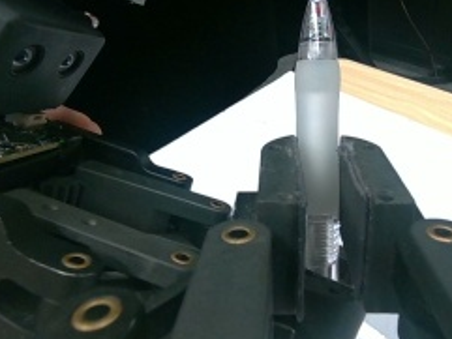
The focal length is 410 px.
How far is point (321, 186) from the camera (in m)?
0.127
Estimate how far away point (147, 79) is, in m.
0.988
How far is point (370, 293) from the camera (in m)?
0.096
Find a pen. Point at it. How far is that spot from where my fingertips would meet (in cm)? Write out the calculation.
Where the fingertips would meet: pixel (314, 171), depth ~ 11.2 cm
Pen: pixel (317, 124), depth ~ 12.8 cm
Forward = object depth - fingertip depth = 12.8 - 11.2 = 1.6 cm
Right of the fingertips ~ 0.2 cm
Down from the fingertips ~ -1.4 cm
Straight-line distance = sqrt(forward**2 + right**2 + down**2) = sqrt(1.6**2 + 0.2**2 + (-1.4)**2) = 2.1 cm
